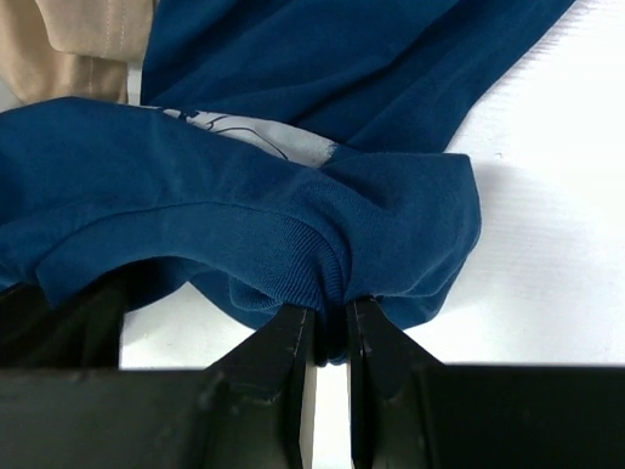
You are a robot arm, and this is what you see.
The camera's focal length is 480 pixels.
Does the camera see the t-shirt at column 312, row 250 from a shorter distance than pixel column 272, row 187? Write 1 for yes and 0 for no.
1
